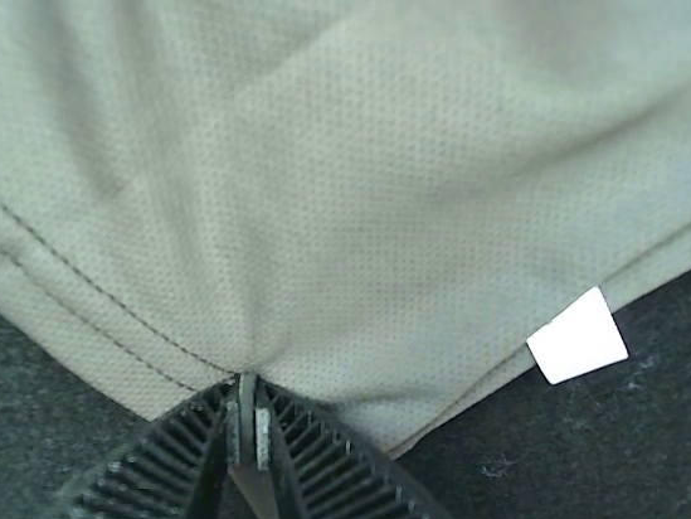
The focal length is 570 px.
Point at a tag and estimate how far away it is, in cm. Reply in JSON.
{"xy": [577, 335], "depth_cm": 14.5}
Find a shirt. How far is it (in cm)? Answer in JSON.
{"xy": [353, 189], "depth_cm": 13.4}
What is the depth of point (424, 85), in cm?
12.6
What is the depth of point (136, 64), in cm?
13.1
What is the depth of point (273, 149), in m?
0.13
